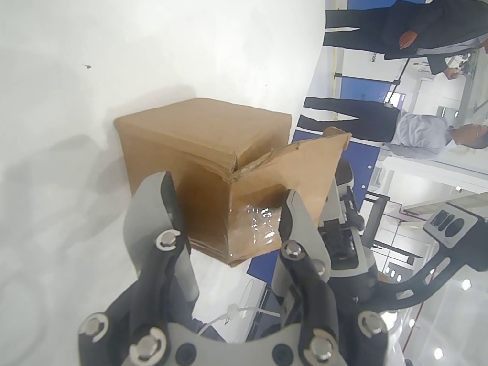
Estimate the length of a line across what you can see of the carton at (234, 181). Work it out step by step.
Real size ≈ 13.9 cm
Opposite edges: (121, 144), (321, 210)
Size in pixels = √((321 - 121)² + (210 - 144)²) = 211 px
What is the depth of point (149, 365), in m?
0.054
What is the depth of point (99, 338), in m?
0.064
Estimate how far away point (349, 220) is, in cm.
19.1
